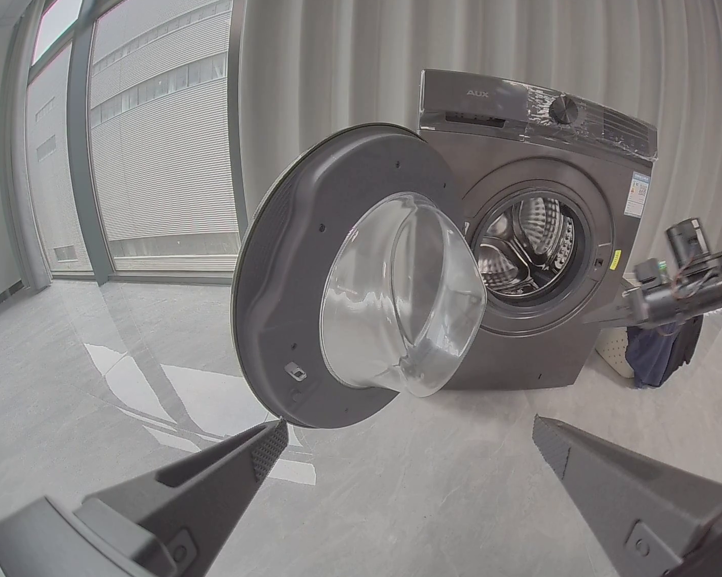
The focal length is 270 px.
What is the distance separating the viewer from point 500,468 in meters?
0.528

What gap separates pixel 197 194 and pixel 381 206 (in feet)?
4.734

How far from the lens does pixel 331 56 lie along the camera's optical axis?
830 millimetres

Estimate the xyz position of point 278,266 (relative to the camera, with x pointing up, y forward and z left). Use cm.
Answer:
(2.1, 24.7, 7.8)

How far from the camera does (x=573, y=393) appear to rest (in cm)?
69.1

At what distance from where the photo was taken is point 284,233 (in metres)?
0.246

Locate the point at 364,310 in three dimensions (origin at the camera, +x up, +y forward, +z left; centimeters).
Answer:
(-2.4, 29.2, -0.4)

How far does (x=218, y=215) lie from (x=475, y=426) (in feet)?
5.043

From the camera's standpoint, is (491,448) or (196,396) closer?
(491,448)

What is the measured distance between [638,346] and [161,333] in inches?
76.69

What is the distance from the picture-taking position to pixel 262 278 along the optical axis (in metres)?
0.249

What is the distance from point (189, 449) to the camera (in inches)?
24.60

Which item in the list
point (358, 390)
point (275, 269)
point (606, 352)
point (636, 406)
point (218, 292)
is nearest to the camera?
point (275, 269)

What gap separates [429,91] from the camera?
427 millimetres

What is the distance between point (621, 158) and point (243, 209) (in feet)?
4.654

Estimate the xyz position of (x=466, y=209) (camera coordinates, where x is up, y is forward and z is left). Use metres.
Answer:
(0.172, 0.531, -0.224)

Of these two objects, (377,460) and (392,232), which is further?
(377,460)

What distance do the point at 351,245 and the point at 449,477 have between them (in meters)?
0.605

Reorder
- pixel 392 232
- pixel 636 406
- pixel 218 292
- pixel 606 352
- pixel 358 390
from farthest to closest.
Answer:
pixel 218 292 > pixel 606 352 > pixel 636 406 > pixel 358 390 > pixel 392 232

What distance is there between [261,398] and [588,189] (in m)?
0.734

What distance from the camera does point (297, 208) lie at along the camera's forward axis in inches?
9.56

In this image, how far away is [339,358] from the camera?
0.312 m
